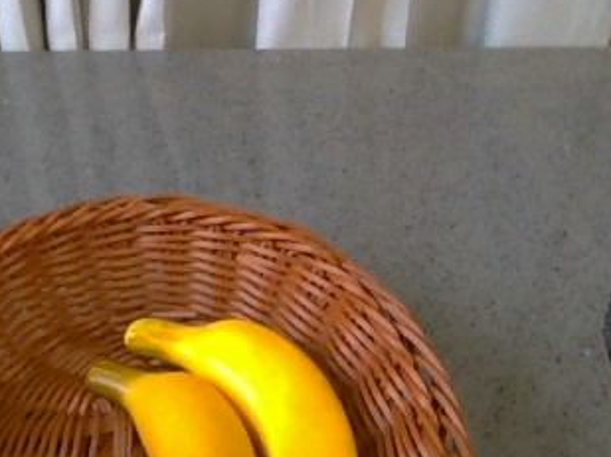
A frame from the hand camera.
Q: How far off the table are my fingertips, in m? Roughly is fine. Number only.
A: 0.24
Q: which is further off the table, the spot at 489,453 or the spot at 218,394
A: spot at 218,394
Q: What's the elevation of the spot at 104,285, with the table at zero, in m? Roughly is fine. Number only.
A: 0.03
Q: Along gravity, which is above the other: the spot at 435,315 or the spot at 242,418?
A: spot at 242,418
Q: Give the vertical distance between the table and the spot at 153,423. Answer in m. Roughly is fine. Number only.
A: 0.04
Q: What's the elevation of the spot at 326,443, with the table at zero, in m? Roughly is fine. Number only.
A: 0.06
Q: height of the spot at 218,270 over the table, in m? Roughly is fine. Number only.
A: 0.04
